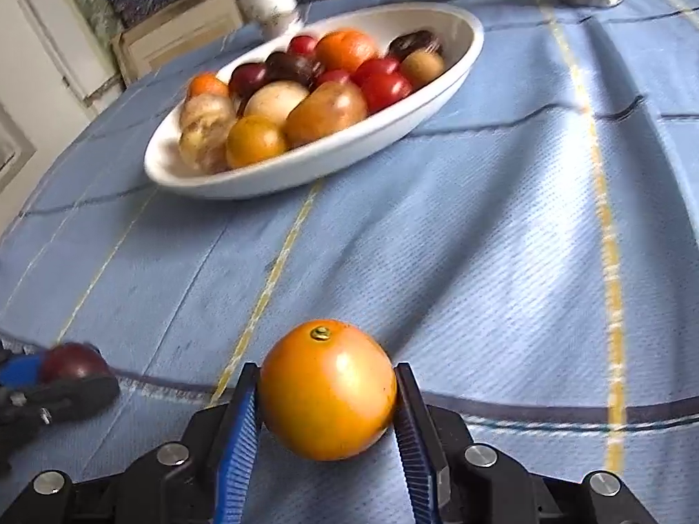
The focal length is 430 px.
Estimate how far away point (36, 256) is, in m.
0.365
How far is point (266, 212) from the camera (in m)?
0.240
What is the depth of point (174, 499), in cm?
6.7
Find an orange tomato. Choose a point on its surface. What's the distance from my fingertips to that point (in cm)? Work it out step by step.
Where the fingertips would meet: pixel (332, 385), depth ≈ 12.9 cm
Orange tomato: pixel (327, 389), depth ≈ 9.8 cm
Forward = object depth − fingertip depth = 9.8 − 12.9 = -3.1 cm
Right of the fingertips ≈ -0.2 cm
Down from the fingertips ≈ -0.8 cm
Straight-line distance = √(forward² + right² + down²) = √((-3.1)² + (-0.2)² + (-0.8)²) = 3.2 cm
